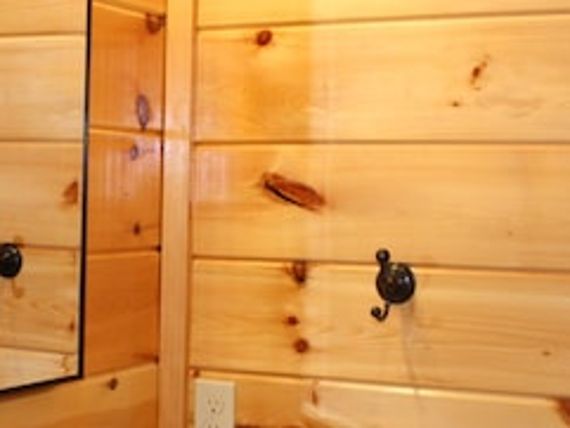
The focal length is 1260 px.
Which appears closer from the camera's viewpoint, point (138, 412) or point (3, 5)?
point (3, 5)

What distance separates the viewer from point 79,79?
180cm

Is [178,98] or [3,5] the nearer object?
[3,5]

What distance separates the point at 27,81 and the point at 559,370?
0.84 m

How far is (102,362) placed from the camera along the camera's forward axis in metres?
1.87

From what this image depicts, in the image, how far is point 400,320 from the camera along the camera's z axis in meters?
1.89

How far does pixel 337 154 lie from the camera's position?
192cm

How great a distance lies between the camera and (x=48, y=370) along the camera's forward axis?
1.73m

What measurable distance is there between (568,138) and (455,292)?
266 millimetres

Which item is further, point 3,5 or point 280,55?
point 280,55

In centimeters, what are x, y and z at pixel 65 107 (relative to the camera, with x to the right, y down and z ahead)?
(-31, -15, 177)

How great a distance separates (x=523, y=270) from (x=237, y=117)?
1.64 feet

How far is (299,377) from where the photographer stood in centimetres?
194

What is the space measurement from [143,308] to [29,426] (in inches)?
13.2

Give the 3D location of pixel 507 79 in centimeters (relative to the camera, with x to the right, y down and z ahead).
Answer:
(31, -19, 183)

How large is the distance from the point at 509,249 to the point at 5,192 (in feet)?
2.35

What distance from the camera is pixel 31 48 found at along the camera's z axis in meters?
1.71

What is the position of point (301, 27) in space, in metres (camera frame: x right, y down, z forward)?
(0.02, -0.28, 1.95)

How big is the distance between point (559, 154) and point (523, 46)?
0.16 meters

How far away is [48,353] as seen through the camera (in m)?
1.73

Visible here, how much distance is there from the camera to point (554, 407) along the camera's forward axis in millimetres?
1807
